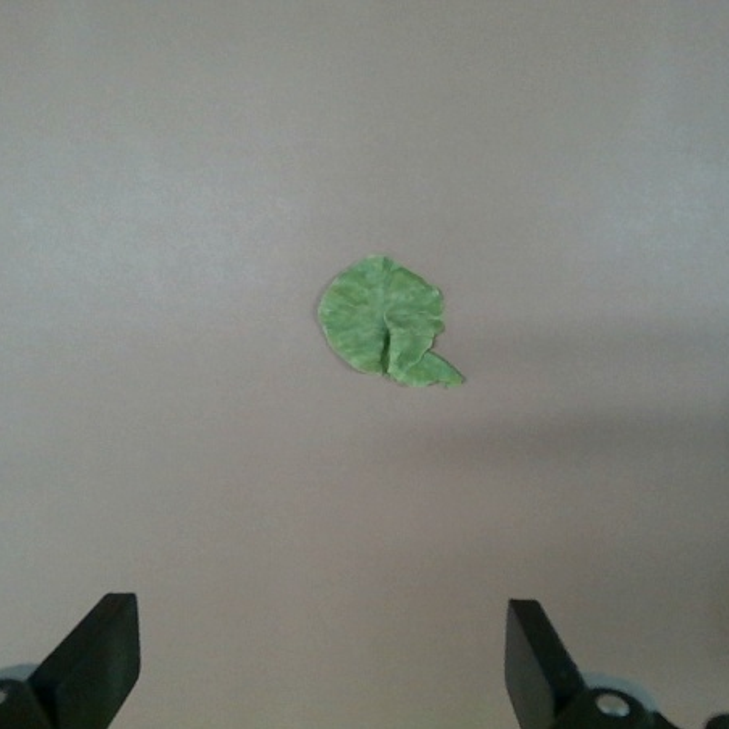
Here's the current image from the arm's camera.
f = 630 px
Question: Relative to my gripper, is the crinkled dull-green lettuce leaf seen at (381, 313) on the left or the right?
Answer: Right.

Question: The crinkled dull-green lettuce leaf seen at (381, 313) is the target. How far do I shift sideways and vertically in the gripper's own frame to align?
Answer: Right by 0.027 meters, up by 0.100 meters.

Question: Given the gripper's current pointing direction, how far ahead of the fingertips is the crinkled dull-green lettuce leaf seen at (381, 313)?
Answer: Around 0.433 meters.

